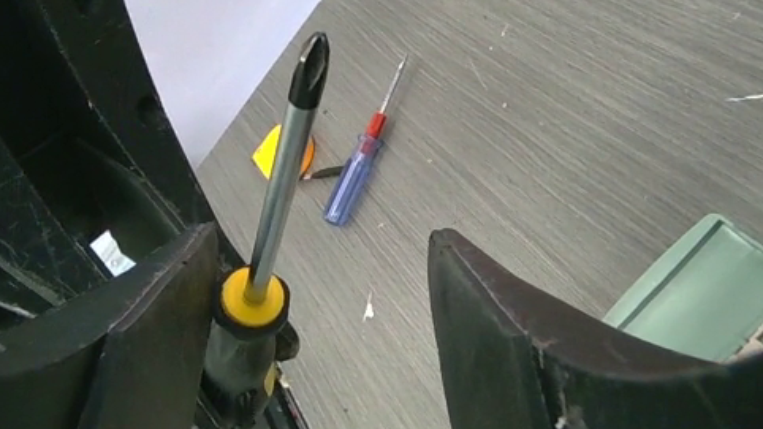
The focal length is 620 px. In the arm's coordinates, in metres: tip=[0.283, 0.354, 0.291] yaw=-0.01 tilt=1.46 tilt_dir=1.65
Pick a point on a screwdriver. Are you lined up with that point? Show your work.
Screwdriver: at (350, 186)
Going straight down, the gripper lands at: (666, 405)
Error right in the image ≈ -0.196 m
Error up in the image ≈ 0.201 m
Image right, in the arm's axes = (cos(yaw), sin(yaw)) = (cos(-0.01), sin(-0.01)) = (1.000, -0.010)
Image up, in the arm's axes = (-sin(yaw), cos(yaw)) = (0.010, 1.000)
Move = error right × image right + error up × image up = -0.196 × (1.000, -0.010) + 0.201 × (0.010, 1.000) = (-0.194, 0.203) m
Goal = tip + move = (0.283, 0.354) + (-0.194, 0.203) = (0.089, 0.557) m
Length of the move = √((-0.194)² + 0.203²) = 0.281 m
Lined up (within 0.02 m)? 0.281 ≥ 0.02, so no
